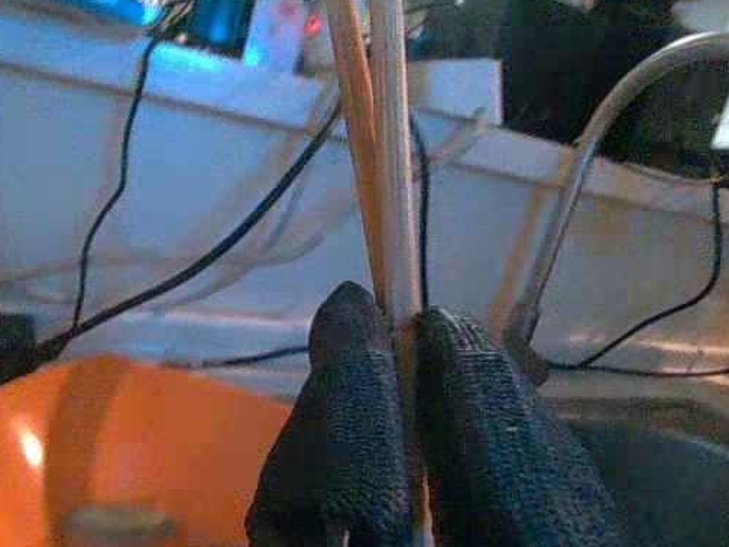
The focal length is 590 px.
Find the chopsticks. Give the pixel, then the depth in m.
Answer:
(371, 122), 0.112 m

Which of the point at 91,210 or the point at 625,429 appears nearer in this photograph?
the point at 91,210

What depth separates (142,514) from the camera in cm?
29.1

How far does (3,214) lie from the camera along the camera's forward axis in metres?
0.383

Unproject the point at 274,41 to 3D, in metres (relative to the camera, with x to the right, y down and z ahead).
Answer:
(-0.070, -0.180, 0.453)

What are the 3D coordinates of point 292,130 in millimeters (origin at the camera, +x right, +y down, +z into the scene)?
(-54, -106, 438)

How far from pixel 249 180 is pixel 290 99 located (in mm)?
66

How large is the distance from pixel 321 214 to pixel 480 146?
15.0cm

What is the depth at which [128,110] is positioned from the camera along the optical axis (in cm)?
38.7

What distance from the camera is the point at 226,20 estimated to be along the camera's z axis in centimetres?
45.1

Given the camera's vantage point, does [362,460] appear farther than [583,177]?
No

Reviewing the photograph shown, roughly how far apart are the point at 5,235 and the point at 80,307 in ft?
0.223

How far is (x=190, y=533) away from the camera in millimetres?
292

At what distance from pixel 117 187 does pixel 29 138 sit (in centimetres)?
6.0

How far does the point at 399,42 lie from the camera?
103 millimetres

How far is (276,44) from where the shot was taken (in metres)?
0.454

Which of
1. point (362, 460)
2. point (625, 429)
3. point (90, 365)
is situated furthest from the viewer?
point (625, 429)

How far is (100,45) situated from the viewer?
363mm
